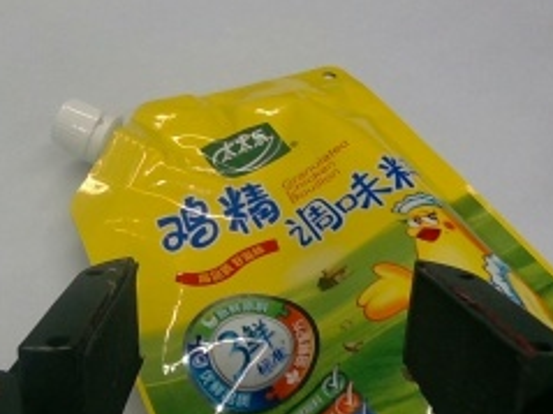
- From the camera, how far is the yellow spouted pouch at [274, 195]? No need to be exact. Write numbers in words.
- one hundred ninety-two millimetres
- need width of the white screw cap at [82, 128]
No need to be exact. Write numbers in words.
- twenty-three millimetres
